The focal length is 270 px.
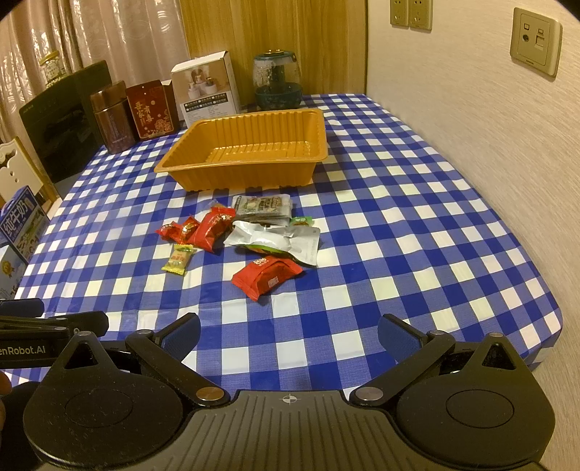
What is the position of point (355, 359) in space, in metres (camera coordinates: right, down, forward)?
(0.062, 0.102, 0.237)

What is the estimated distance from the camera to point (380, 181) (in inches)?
16.44

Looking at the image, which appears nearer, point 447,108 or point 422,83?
point 447,108

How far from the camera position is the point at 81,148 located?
73.8 cm

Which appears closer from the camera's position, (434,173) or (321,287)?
(321,287)

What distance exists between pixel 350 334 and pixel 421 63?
55.9 cm

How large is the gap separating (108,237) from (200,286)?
226mm

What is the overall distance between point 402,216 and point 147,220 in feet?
1.32

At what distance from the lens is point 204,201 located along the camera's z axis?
0.42 metres

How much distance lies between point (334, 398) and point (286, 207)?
12.73 inches

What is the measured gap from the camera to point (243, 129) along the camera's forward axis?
20.41 inches

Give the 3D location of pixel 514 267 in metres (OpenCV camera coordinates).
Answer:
(0.308, 0.023, 0.277)

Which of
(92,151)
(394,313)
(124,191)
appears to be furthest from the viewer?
(92,151)

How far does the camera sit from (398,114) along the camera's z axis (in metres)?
0.59

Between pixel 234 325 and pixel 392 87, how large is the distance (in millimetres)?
676

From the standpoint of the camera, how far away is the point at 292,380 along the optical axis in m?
0.23

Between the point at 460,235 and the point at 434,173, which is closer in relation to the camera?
the point at 460,235

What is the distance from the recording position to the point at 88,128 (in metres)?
0.70

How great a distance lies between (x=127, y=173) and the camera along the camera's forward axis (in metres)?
0.53

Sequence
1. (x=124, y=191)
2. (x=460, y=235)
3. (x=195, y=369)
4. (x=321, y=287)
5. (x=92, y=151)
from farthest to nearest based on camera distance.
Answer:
(x=92, y=151) > (x=124, y=191) > (x=460, y=235) > (x=321, y=287) > (x=195, y=369)

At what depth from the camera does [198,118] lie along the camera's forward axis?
59.8cm

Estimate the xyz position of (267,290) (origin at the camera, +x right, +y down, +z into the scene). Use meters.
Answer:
(-0.024, 0.042, 0.290)

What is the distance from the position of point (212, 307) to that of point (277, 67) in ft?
1.88
